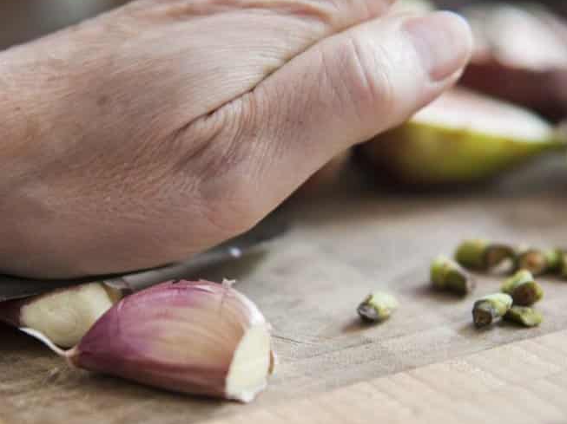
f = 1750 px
1. Whats the length of the garlic clove located at <182, 342>
A rough figure will do.
3 centimetres.
2. Let me know the depth of the garlic clove located at <182, 342>.
(1) 27 centimetres
(2) 14 centimetres
(1) 27 centimetres
3. Report the depth value at the knife blade located at <135, 280>.
(1) 131 centimetres
(2) 63 centimetres
(3) 30 centimetres
(4) 272 centimetres
(3) 30 centimetres
4. For a 3 centimetres opening, is the garlic clove located at <182, 342> narrow enough?
(1) Yes
(2) No
(1) Yes
